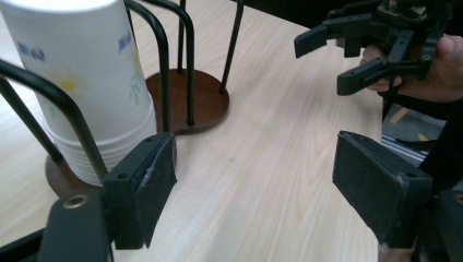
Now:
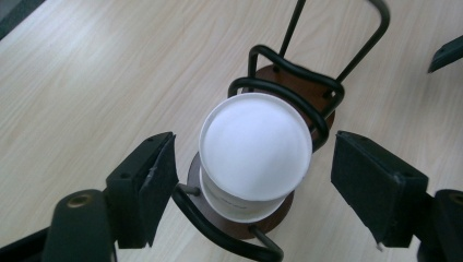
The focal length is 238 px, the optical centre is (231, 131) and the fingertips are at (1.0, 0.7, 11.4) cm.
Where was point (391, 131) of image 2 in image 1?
[283, 126]
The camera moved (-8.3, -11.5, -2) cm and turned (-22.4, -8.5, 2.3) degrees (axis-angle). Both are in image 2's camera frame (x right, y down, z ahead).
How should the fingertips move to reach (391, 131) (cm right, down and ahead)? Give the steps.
In image 1: (283, 126)
Lens distortion: small
With the camera's turn undone = (283, 126) rotated by (22.4, 8.5, -2.3) degrees = (327, 21)
Parallax in y = 21 - 131 = -110 px
Pixels from centre = 21 - 131 = -110 px
Depth = (focal length * move down - pixels from centre * move ahead) / parallax = (238 * (-11.5) - (-110) * (-2)) / (-110) = (-2737 - 220) / (-110) = -2957 / (-110) = 26.9 cm
Right of the camera ≈ 18.3 cm
Down from the camera ≈ 0.0 cm
Offset = (right, down, depth) - fingertips = (18.3, 0.0, 26.9) - (1.0, 0.7, 11.4) = (17.3, -0.7, 15.5) cm
Between the fingers? no
